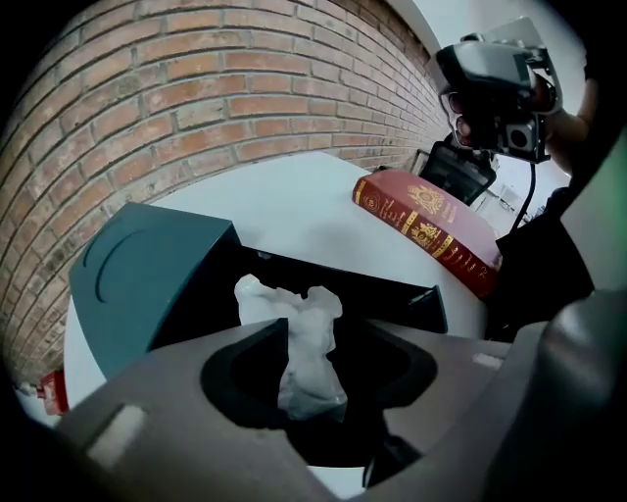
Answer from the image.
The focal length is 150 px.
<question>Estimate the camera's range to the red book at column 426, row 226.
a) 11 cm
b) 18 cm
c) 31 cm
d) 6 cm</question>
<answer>b</answer>
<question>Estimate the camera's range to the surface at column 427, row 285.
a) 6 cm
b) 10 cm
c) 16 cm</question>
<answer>c</answer>
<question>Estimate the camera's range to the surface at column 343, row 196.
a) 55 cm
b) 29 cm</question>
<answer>b</answer>
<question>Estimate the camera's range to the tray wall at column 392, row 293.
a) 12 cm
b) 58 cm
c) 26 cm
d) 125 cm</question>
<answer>a</answer>
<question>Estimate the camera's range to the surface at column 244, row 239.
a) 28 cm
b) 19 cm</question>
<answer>b</answer>
